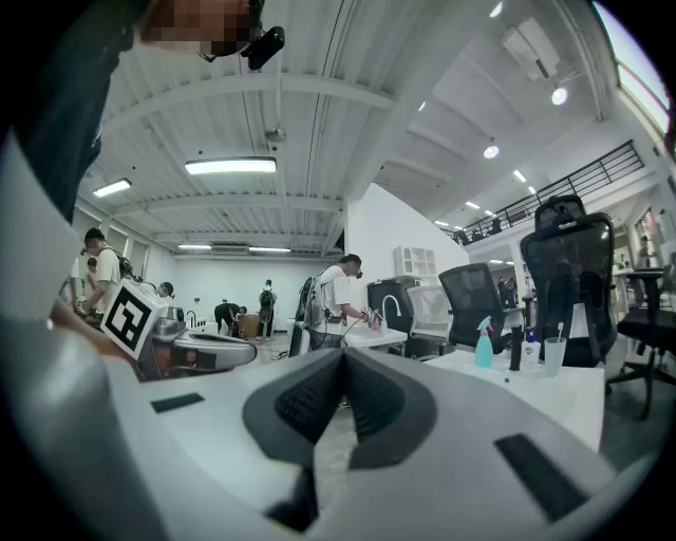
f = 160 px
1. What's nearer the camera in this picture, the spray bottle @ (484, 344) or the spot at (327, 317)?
spray bottle @ (484, 344)
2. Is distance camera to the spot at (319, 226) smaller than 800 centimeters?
Yes
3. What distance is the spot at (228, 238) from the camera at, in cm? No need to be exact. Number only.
383
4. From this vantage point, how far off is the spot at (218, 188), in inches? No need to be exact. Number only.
85
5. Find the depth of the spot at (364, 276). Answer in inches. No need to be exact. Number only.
87
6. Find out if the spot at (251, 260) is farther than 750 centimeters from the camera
No
